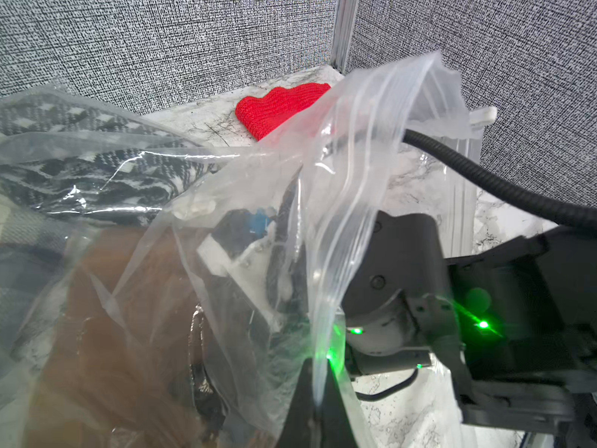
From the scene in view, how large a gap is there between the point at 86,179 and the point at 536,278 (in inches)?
16.50

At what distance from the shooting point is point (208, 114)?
48.8cm

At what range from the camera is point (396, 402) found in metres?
0.254

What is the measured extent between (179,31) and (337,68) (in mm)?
415

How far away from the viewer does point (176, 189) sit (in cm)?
32.5

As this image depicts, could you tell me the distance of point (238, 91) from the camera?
1.796ft

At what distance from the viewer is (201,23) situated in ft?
1.574

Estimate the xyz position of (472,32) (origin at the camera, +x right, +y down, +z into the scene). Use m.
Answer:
(0.330, -0.338, 0.459)

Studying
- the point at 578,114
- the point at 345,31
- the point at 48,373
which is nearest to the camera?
the point at 48,373

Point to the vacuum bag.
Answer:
[352, 155]

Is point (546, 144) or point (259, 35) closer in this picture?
point (546, 144)

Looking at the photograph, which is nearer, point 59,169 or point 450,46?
point 59,169

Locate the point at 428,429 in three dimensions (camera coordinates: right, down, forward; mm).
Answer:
(131, 193, 243)

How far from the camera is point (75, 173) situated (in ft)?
1.019

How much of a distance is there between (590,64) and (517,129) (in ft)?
0.394

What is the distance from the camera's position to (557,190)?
0.455 meters

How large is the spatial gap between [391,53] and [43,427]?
0.791 meters

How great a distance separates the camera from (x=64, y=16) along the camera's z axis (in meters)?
0.378
